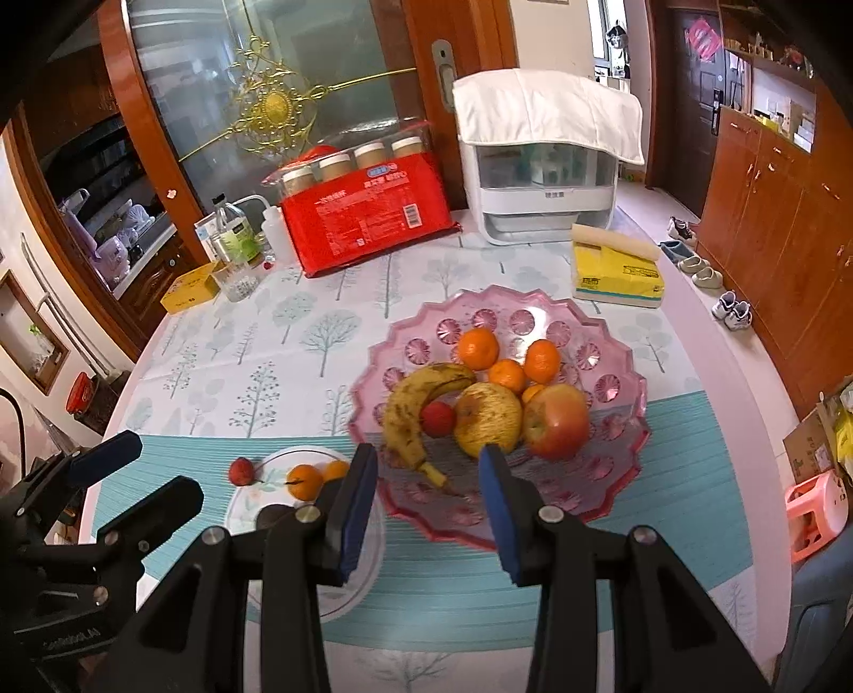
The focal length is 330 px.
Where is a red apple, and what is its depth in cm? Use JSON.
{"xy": [555, 427], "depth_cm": 24.7}
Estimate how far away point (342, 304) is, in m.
0.504
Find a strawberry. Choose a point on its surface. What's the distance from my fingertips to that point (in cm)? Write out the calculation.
Where the fingertips would meet: at (430, 456), depth ≈ 12.9 cm
Strawberry: at (436, 417), depth ≈ 28.8 cm
Forward = object depth - fingertip depth = 28.8 - 12.9 = 15.9 cm
Right of the fingertips ≈ 0.7 cm
Down from the fingertips ≈ 0.9 cm
Straight-line distance = √(forward² + right² + down²) = √(15.9² + 0.7² + 0.9²) = 15.9 cm
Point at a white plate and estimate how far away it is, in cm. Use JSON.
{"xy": [267, 492], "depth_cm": 32.5}
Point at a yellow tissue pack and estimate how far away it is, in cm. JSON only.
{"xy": [608, 275], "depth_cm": 37.7}
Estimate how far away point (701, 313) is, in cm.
36.8
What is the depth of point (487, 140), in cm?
35.5
